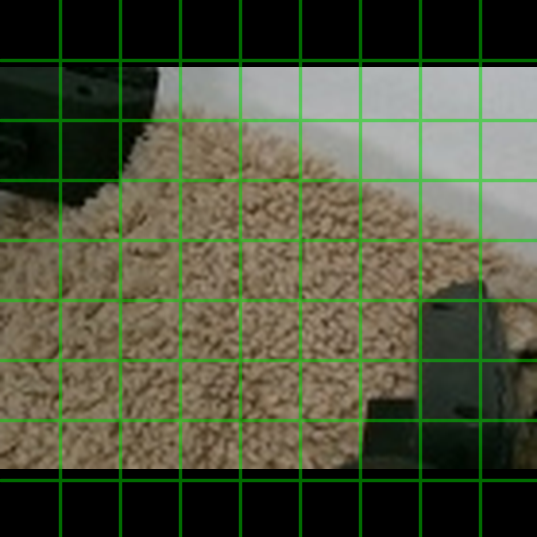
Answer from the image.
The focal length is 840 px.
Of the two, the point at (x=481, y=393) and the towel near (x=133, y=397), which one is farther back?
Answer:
the towel near (x=133, y=397)
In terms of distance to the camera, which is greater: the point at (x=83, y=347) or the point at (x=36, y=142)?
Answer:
the point at (x=36, y=142)
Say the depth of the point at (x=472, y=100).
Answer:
142 millimetres
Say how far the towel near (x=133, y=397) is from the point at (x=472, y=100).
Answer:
74 millimetres
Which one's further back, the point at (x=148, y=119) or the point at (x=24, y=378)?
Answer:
the point at (x=148, y=119)
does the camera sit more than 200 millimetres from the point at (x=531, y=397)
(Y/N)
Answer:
N
